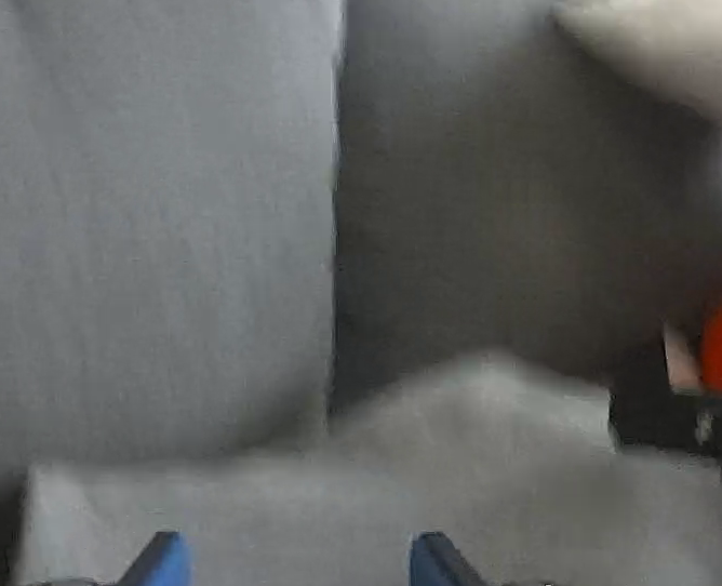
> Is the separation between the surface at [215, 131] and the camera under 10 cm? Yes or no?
no
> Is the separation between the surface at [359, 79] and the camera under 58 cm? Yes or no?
yes
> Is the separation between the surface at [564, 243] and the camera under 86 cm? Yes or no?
yes
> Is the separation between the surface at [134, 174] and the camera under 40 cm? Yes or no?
yes
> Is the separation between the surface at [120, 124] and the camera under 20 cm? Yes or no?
no
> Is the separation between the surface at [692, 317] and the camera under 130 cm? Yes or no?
yes
